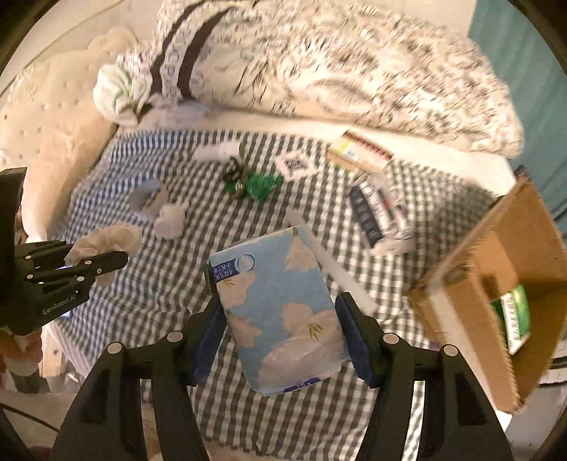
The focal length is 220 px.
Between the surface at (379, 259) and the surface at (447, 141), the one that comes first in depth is the surface at (379, 259).
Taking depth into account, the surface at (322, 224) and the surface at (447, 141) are 378 mm apart.
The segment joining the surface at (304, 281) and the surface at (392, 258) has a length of 245 mm.
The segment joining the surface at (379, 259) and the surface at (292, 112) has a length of 328 mm.
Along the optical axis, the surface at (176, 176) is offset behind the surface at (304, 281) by 263 mm.
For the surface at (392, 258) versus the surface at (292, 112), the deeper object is the surface at (292, 112).
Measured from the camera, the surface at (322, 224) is 325 mm away.
